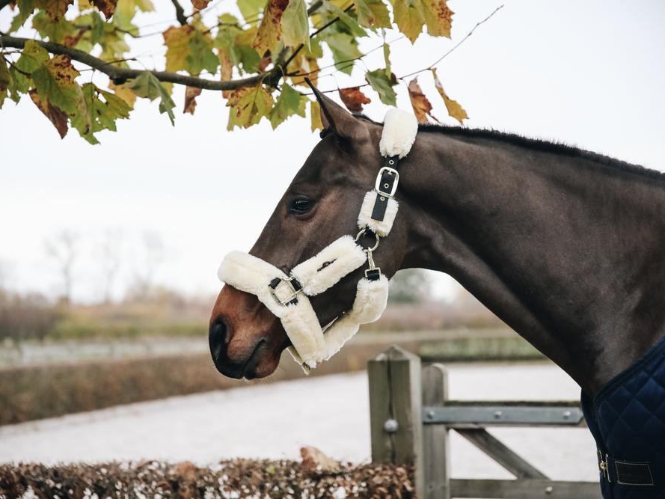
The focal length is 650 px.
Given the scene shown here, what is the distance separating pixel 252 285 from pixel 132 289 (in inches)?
1968

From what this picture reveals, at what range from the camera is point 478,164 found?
196cm

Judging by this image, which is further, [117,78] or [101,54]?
[101,54]

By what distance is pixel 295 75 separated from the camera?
2638 mm

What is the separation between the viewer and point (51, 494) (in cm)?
344

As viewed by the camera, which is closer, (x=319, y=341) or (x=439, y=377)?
(x=319, y=341)

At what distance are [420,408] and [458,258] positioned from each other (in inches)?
60.4

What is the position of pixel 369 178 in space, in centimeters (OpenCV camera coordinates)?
(11, -21, 196)

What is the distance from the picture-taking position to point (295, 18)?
6.78 feet

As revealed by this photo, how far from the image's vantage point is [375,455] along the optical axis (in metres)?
3.27

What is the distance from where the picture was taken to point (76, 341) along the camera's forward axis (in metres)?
20.0

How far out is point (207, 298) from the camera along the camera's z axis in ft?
125

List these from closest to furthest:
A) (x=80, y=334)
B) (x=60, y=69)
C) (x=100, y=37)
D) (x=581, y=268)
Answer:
(x=581, y=268) < (x=60, y=69) < (x=100, y=37) < (x=80, y=334)

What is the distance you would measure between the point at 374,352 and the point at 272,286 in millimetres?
24114

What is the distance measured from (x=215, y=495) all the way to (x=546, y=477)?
1655 millimetres

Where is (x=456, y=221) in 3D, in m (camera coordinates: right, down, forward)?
(0.38, -0.09, 1.98)

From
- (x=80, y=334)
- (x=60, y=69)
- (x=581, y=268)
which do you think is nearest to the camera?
(x=581, y=268)

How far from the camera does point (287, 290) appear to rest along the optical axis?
192 cm

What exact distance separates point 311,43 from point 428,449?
6.89 feet

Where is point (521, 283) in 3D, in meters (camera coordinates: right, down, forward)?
(0.56, 0.10, 1.91)

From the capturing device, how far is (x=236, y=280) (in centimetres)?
193

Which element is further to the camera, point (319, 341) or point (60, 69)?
point (60, 69)

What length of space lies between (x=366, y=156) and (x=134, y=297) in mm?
35864
